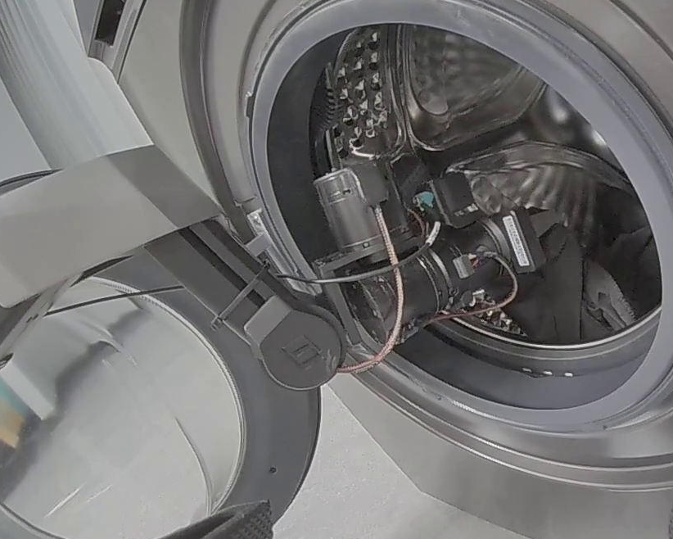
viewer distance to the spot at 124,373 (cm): 38.5
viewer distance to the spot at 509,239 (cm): 29.1
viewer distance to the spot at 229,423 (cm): 41.4
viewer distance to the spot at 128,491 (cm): 41.4
